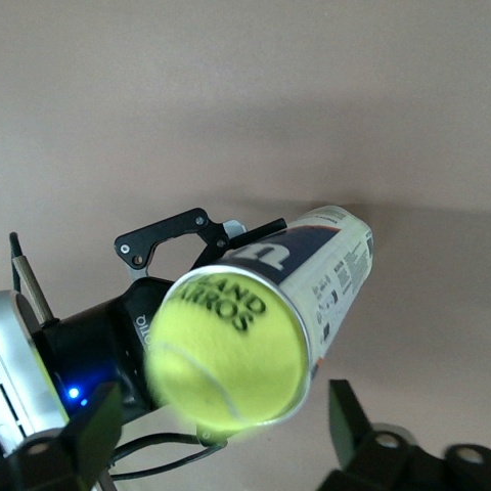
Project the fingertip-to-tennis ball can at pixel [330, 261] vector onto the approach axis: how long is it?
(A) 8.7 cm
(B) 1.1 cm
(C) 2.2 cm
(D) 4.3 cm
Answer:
D
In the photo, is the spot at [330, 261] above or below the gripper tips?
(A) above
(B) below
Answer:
A
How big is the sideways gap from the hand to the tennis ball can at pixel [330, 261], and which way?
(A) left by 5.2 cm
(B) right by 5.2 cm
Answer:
B
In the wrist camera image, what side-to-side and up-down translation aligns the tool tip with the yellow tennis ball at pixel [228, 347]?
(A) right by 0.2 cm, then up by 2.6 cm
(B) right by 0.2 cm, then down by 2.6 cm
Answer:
A
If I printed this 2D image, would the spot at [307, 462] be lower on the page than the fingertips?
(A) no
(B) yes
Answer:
B
